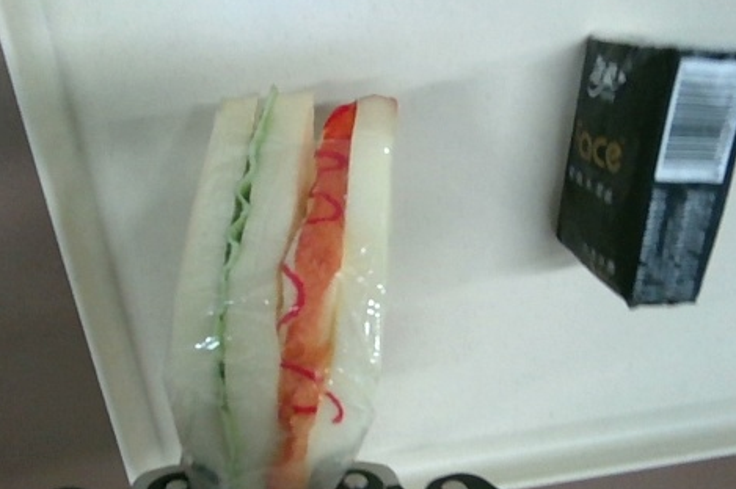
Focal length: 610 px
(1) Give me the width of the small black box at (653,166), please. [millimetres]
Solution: 52 mm.
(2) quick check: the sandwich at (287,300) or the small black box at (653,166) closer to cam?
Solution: The sandwich.
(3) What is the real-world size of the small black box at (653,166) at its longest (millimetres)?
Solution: 77 mm.
